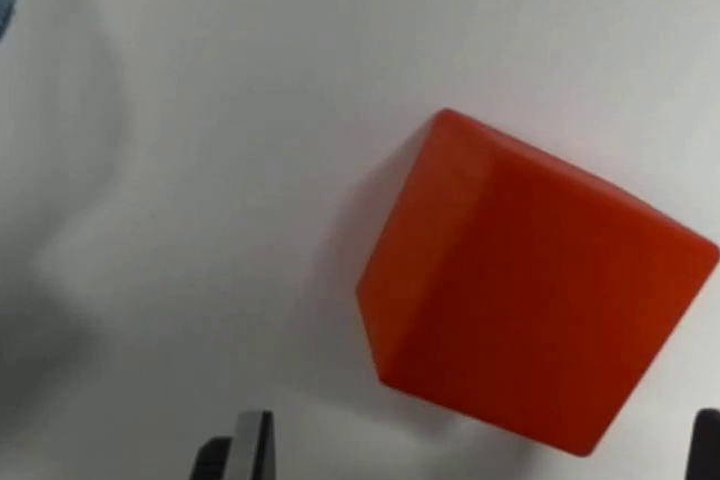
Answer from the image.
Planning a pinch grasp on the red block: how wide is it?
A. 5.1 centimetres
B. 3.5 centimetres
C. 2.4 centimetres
A

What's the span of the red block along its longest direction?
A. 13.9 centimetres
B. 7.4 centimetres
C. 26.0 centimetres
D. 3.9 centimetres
B

